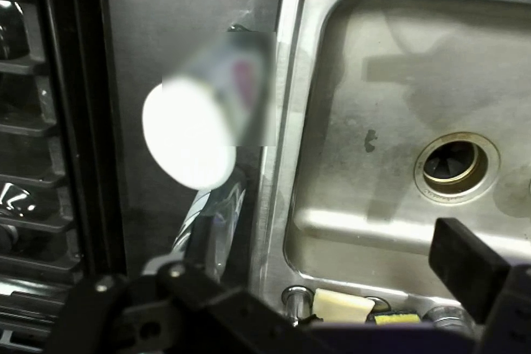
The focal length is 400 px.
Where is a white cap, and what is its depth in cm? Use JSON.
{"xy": [188, 141], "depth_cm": 23.1}
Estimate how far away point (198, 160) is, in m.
0.236
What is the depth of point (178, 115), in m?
0.226
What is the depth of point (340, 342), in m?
0.089
